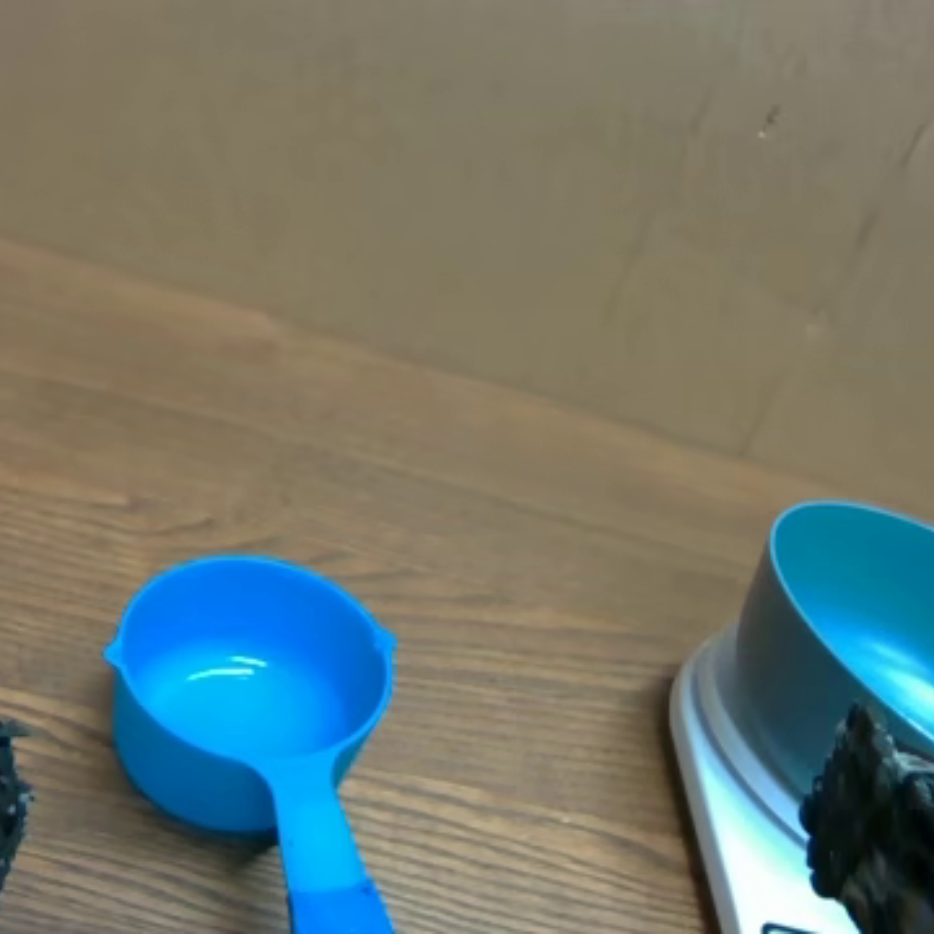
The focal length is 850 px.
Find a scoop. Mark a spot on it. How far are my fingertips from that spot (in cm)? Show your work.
Where the fingertips would meet: pixel (427, 767), depth ≈ 9.5 cm
Scoop: pixel (252, 652), depth ≈ 31.0 cm
Forward = object depth − fingertip depth = 31.0 − 9.5 = 21.5 cm
Right of the fingertips ≈ -6.6 cm
Down from the fingertips ≈ 3.4 cm
Total distance = √(forward² + right² + down²) = √(21.5² + (-6.6)² + 3.4²) = 22.7 cm
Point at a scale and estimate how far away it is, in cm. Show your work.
Location: (740, 802)
Edges: (693, 822), (784, 784)
Apparent span = √((784 − 693)² + (822 − 784)²) = 99 px
Real span ≈ 3.6 cm
Depth = focal length × real span ÷ apparent span = 850 × 3.6 ÷ 99 = 30.9 cm
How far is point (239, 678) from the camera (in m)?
0.305
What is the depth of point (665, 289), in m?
0.599
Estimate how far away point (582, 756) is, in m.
0.339
